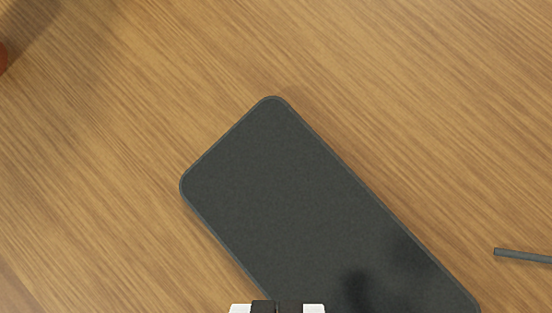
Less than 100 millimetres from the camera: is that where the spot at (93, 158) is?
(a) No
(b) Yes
a
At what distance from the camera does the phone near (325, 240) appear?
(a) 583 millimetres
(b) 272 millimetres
b
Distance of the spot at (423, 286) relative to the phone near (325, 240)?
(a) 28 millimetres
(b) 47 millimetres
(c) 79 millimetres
b
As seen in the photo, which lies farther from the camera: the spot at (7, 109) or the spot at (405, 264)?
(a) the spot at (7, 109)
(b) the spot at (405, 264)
a
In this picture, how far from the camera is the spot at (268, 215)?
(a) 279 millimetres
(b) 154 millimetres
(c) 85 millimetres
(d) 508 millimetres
a
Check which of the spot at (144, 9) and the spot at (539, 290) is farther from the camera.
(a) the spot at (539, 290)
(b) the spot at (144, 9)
b
